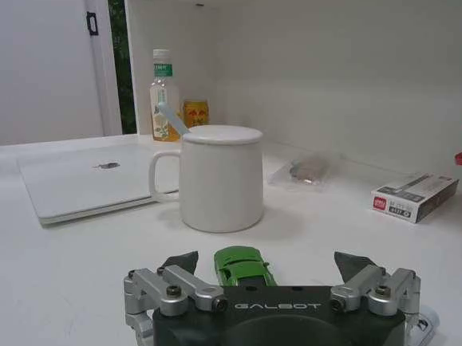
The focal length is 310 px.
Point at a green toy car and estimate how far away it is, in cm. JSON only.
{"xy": [240, 265], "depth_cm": 21.8}
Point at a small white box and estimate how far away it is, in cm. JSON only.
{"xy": [408, 198], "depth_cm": 35.4}
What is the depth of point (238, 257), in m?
0.232
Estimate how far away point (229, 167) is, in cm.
29.7
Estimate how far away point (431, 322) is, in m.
0.187
